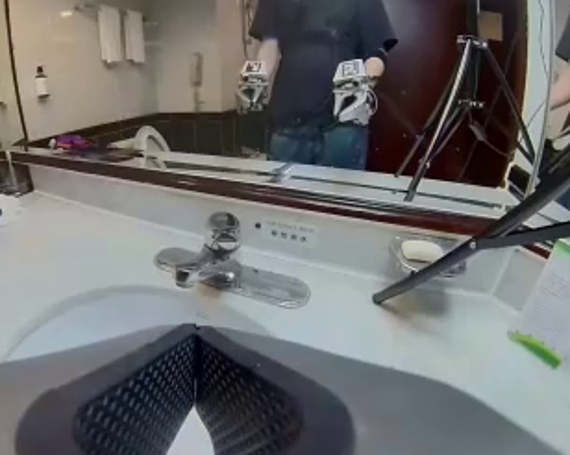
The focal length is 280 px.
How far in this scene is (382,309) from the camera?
0.428 m

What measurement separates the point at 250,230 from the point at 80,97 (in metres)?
1.485

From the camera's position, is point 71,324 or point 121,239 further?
point 121,239

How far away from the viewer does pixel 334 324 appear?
0.397 metres

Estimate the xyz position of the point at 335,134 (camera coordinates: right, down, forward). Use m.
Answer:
(0.206, -0.350, 1.064)

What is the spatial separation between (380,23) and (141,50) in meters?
1.541

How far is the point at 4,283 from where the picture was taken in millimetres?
333

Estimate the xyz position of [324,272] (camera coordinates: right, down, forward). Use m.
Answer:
(0.068, 0.077, 0.496)

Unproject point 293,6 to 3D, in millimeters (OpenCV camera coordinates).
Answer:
(79, -792, 854)

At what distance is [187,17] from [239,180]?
182.2cm

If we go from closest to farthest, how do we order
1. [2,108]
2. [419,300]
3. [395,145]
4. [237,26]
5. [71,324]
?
[71,324] → [419,300] → [2,108] → [395,145] → [237,26]

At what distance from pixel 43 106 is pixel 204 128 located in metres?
1.160

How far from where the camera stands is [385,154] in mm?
1521

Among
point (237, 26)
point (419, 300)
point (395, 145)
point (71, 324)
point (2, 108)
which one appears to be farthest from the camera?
point (237, 26)

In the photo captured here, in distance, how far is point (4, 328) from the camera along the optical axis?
26.8 cm

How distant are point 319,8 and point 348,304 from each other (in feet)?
3.188

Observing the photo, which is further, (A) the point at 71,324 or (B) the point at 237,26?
(B) the point at 237,26

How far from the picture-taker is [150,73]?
1686 mm

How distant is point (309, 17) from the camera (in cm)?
86.3

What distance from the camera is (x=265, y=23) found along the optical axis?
0.913m

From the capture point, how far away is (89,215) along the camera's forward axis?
1.917ft

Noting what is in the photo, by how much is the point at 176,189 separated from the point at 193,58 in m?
1.674

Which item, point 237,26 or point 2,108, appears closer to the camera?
point 2,108
